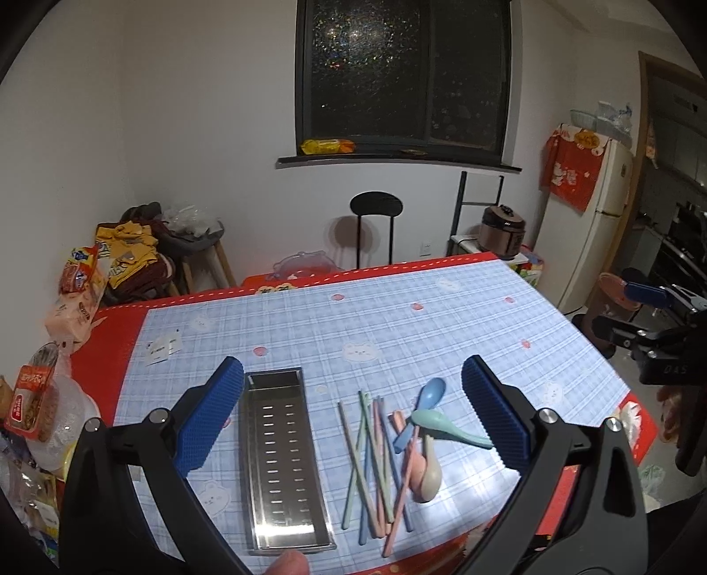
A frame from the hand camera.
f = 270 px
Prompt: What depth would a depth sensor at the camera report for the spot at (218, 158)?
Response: About 104.9 cm

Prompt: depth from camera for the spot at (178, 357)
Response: About 45.5 cm

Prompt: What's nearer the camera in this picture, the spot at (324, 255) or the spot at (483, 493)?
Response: The spot at (483, 493)

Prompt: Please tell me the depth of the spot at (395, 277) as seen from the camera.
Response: About 71.2 cm

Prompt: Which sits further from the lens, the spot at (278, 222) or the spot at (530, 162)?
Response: The spot at (530, 162)

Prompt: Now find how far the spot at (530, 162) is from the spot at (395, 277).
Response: About 167.0 cm

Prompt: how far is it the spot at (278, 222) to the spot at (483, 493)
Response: About 134.0 cm

